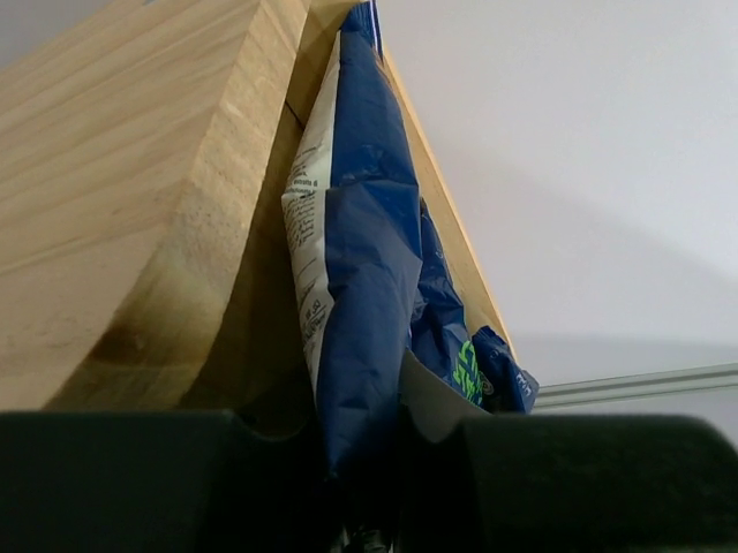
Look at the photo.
Q: The point at (412, 76) or the point at (697, 394), farther from camera?
A: The point at (697, 394).
Q: The point at (241, 209) or the point at (593, 22), farther from camera?
A: The point at (593, 22).
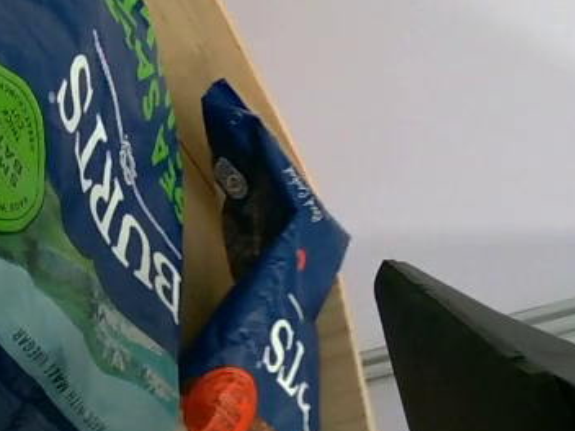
Q: The point at (240, 314) or the point at (468, 328), farther from camera?
A: The point at (240, 314).
Q: The point at (278, 10) or the point at (459, 322), farther from camera?
A: The point at (278, 10).
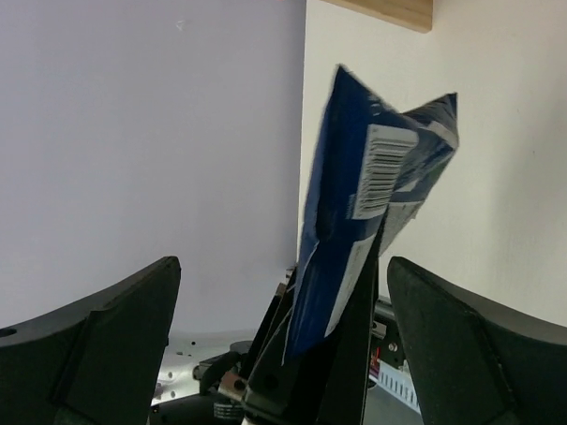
Q: The point at (162, 192) or the point at (319, 260), farther from camera?
A: The point at (162, 192).
Q: The point at (257, 102) or the point at (6, 251), farther from camera?
A: The point at (257, 102).
